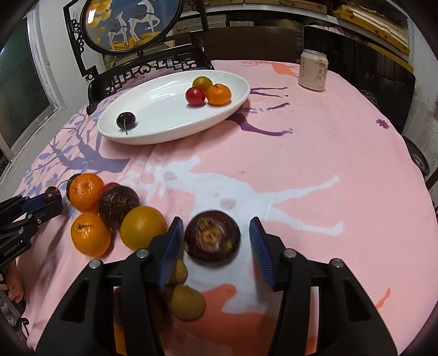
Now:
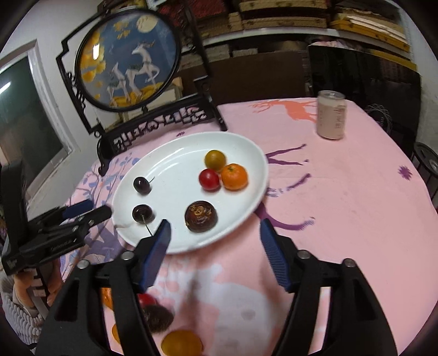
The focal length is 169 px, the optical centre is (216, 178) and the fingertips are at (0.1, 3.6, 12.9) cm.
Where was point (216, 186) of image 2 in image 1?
[202, 102]
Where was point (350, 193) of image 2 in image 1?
[327, 120]
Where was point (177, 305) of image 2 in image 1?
[149, 196]
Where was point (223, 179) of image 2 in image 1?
[208, 95]
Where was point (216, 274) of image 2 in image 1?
[194, 165]
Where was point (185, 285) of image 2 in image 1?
[161, 177]
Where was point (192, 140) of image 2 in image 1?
[182, 75]
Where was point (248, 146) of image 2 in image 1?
[234, 78]
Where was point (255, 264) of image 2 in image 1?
[235, 157]
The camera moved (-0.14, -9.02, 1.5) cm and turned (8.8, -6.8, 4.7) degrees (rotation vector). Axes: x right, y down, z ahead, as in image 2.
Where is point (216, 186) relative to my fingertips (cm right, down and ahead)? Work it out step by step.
Match in image 1: (202, 102)
Lens distortion: too large to triangulate
Depth: about 23.9 cm
Right of the camera = (x - centre x) * depth / focal length = (216 - 216) * 23.9 / 169 = 0.0 cm
Down from the camera = (y - centre y) * depth / focal length = (186 - 178) * 23.9 / 169 = 1.1 cm
Offset = (right, down, depth) - fingertips = (0.0, 1.1, 23.9) - (0.1, 3.6, 12.9) = (-0.1, -2.5, 11.0) cm
Between the fingers? no
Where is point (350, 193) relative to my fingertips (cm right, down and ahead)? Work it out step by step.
Match in image 1: (327, 120)
Lens distortion: too large to triangulate
Depth: about 17.9 cm
Right of the camera: about 18.6 cm
Down from the camera: about 2.0 cm
Offset = (right, down, depth) - fingertips = (18.6, 2.0, 17.9) - (0.1, 3.6, 12.9) = (18.5, -1.6, 5.0) cm
Between the fingers? no
